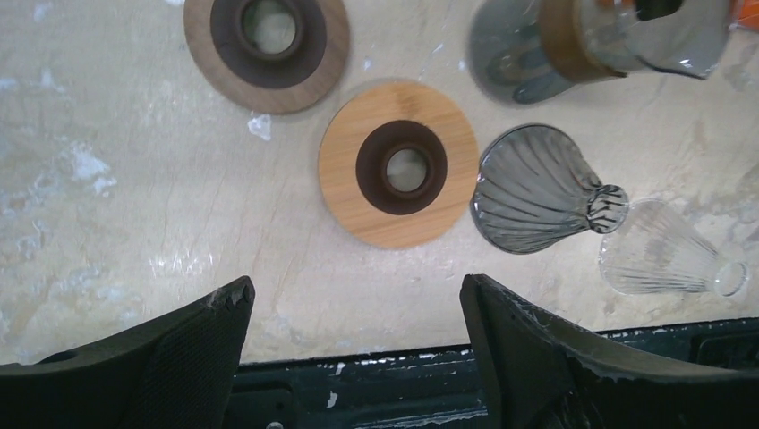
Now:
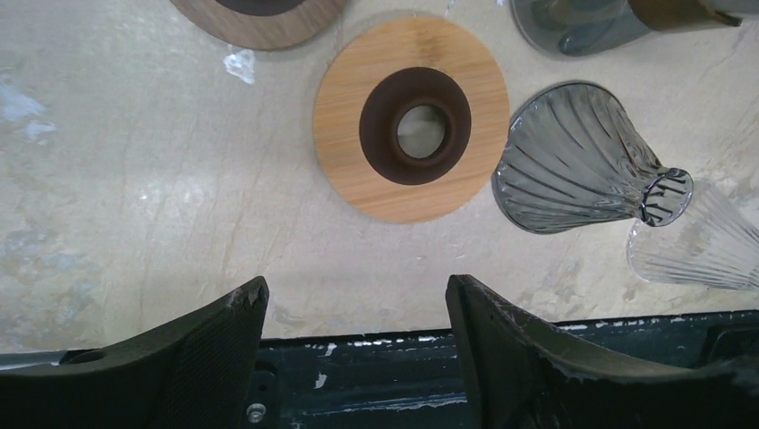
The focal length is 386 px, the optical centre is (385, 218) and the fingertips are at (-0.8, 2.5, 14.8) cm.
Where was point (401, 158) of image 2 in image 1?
[391, 193]
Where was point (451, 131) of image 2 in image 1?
[431, 168]
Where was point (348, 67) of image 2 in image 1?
[344, 123]
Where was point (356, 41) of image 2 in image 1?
[350, 103]
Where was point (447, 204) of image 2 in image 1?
[433, 229]
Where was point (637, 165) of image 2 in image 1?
[582, 185]
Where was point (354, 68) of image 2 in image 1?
[349, 123]
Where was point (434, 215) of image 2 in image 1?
[424, 240]
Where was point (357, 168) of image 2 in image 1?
[355, 203]
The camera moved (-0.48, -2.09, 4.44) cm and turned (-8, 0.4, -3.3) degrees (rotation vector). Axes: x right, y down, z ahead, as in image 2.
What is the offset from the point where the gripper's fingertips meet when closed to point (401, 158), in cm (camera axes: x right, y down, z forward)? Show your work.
Same point in image 1: (391, 193)
Lens distortion: small
Corrected for the turn = (391, 193) rotated by (8, -0.4, 3.3) degrees = (391, 138)
Parallax in y = 138 - 158 = -20 px
Pixels from centre = 138 - 218 = -80 px
Depth = (focal length * move down - pixels from centre * move ahead) / parallax = (386 * (-2.09) - (-80) * 4.44) / (-20) = (-806.74 - (-355.2)) / (-20) = -451.54 / (-20) = 22.6 cm
Right of the camera = (x - centre x) * depth / focal length = (401 - 385) * 22.6 / 386 = 0.9 cm
Down from the camera = (y - centre y) * depth / focal length = (158 - 218) * 22.6 / 386 = -3.5 cm
From the fingertips = (right, down, depth) - fingertips = (0.9, -3.5, 22.6) - (-0.8, 2.5, 14.8) = (1.7, -6.0, 7.8) cm
Between the fingers? no
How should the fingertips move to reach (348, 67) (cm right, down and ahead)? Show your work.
Same point in image 1: (344, 123)
Lens distortion: small
Corrected for the turn = (344, 123) rotated by (8, -0.4, 3.3) degrees = (347, 61)
Parallax in y = 61 - 67 = -6 px, too small to triangulate
Estimated depth: about 20.6 cm
Right of the camera = (x - centre x) * depth / focal length = (348 - 385) * 20.6 / 386 = -2.0 cm
Down from the camera = (y - centre y) * depth / focal length = (67 - 218) * 20.6 / 386 = -8.1 cm
From the fingertips = (right, down, depth) - fingertips = (-2.0, -8.1, 20.6) - (-0.8, 2.5, 14.8) = (-1.2, -10.6, 5.8) cm
Between the fingers? no
